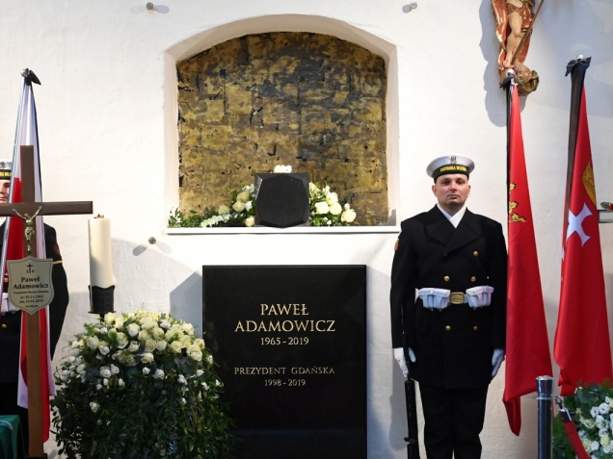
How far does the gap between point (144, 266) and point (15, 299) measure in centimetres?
138

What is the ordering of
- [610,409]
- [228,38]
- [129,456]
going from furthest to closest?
[228,38]
[129,456]
[610,409]

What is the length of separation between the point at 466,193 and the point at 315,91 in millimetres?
1311

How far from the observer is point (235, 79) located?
5.63 meters

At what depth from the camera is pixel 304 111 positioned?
566 cm

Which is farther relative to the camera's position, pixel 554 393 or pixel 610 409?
pixel 554 393

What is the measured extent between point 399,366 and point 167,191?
1474mm

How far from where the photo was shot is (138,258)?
5167 millimetres

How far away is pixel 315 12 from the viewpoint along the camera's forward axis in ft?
17.0

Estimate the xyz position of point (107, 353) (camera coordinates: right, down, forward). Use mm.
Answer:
(-886, 554, 4533)

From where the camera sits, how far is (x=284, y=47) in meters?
5.63

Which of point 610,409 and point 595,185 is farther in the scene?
point 595,185

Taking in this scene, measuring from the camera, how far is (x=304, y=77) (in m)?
5.65

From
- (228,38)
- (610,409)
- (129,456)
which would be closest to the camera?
(610,409)

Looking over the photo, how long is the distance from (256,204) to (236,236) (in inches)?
7.8

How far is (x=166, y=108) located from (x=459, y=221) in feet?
5.32

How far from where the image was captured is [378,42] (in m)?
5.29

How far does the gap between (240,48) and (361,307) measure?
1.60 metres

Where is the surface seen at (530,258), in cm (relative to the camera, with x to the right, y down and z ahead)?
(100, 13, 459)

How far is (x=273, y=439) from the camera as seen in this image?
5138mm

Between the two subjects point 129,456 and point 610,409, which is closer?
point 610,409

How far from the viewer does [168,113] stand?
5.27 metres

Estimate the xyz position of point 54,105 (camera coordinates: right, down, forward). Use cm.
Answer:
(-127, -63, 512)
